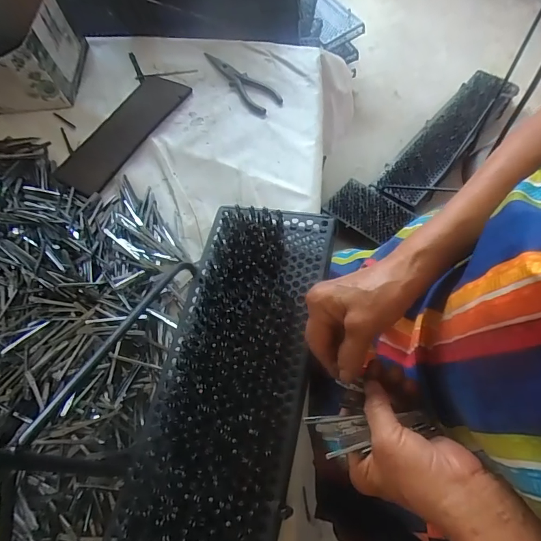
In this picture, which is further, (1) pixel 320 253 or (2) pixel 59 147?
(2) pixel 59 147

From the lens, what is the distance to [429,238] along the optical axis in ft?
1.084

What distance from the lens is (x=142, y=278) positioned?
522mm

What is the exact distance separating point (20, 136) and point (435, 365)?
2.387 ft

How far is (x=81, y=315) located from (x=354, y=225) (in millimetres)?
792

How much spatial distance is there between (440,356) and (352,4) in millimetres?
1857

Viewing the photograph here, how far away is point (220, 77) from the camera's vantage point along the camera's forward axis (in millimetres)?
710

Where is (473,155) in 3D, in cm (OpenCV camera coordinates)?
(62.8, -35.7, 124.3)

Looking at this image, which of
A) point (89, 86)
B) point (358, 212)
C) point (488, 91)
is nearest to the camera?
point (89, 86)

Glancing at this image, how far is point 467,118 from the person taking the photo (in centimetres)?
122.2

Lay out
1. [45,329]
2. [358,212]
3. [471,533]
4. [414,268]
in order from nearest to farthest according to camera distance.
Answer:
[471,533]
[414,268]
[45,329]
[358,212]

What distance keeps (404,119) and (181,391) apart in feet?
4.639

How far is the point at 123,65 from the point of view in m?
0.738

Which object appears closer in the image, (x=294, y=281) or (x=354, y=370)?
(x=354, y=370)

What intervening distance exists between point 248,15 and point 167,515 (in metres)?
0.838

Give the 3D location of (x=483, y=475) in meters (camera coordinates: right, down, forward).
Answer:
(0.151, 0.145, 0.284)

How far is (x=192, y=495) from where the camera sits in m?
0.334

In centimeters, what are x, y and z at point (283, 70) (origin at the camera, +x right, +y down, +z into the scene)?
(2.3, -35.1, 70.3)

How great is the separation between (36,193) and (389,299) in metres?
0.555

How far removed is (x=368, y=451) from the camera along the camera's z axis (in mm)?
318

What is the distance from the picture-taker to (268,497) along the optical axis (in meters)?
0.340

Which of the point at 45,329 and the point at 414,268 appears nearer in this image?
the point at 414,268

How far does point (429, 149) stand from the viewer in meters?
1.191
